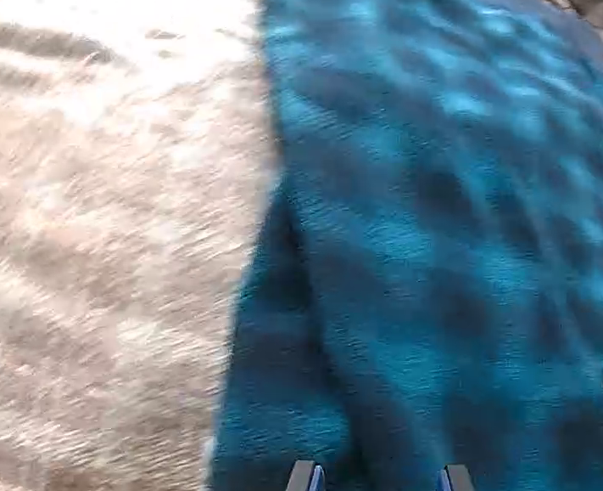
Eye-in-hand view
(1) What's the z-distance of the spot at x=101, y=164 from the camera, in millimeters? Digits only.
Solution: 189
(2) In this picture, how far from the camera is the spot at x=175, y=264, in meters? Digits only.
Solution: 0.181
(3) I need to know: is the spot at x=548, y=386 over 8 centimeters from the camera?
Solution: yes
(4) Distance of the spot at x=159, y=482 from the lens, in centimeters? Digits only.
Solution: 14.2
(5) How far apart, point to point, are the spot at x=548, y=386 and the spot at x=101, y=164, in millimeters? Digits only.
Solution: 201
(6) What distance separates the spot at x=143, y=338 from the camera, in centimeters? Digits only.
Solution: 16.3
